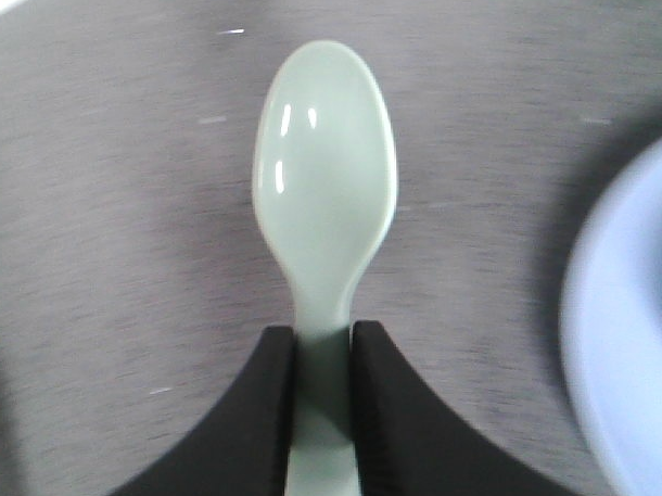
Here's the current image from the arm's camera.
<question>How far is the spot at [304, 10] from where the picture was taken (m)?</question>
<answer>About 0.326 metres.</answer>
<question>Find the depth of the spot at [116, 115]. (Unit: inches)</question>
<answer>I'd say 13.0 inches.</answer>
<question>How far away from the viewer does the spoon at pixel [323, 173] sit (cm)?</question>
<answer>12.2 centimetres from the camera.</answer>
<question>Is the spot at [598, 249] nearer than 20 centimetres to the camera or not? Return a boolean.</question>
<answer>False</answer>
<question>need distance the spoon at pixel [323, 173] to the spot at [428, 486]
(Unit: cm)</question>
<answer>I'd say 7.4 centimetres.</answer>
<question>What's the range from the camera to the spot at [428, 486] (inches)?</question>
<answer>Roughly 2.5 inches from the viewpoint.</answer>
